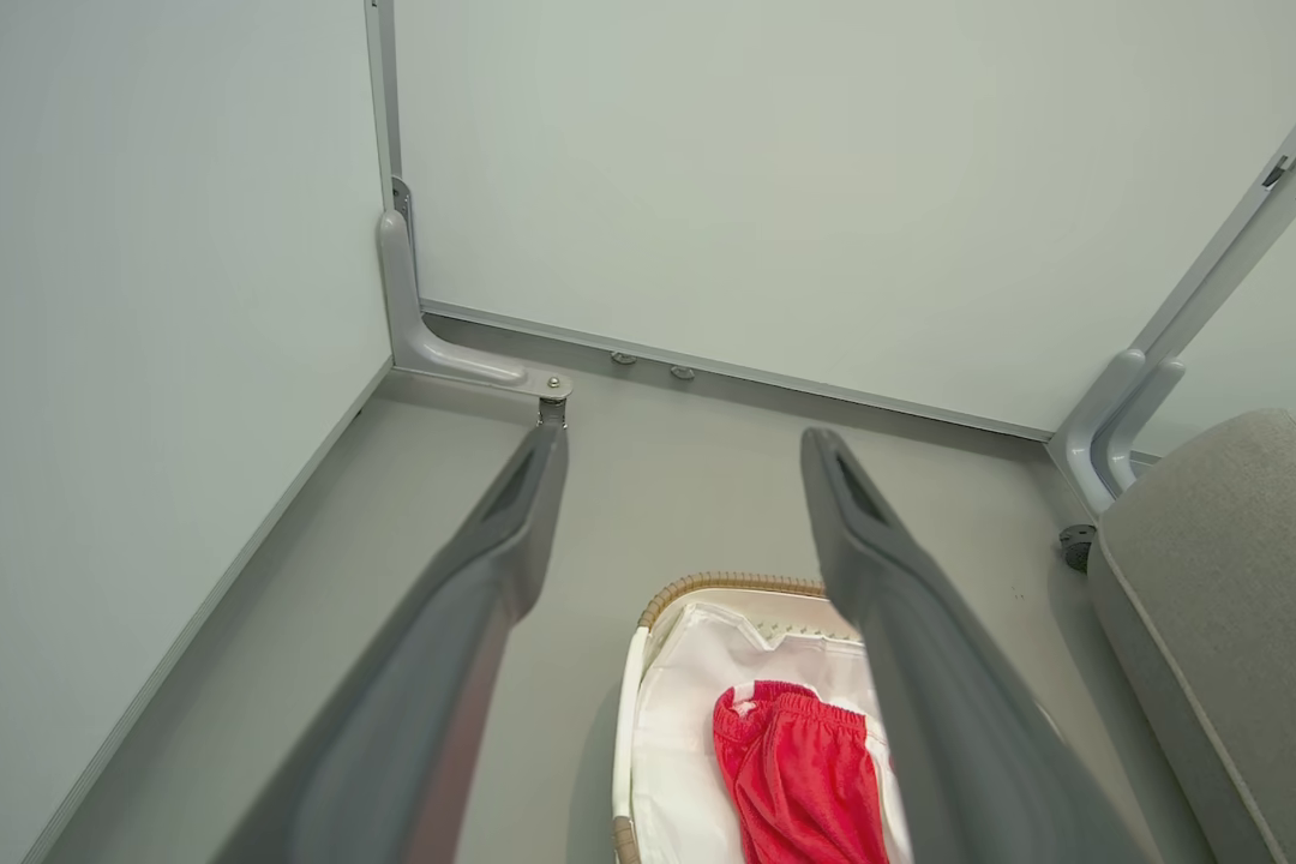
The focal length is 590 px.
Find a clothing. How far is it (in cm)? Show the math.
Location: (796, 766)
Endpoints: (726, 783), (873, 766)
Size in pixels = √((873 - 726)² + (783 - 766)²) = 148 px
Actual size ≈ 10.4 cm
Depth = focal length · actual size / size in pixels = 590 · 10.4 / 148 = 41.5 cm
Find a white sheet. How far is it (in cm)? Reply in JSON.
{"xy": [717, 655], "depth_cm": 48.6}
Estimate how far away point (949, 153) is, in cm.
64.0
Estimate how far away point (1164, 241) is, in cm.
68.8
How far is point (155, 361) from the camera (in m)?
0.34
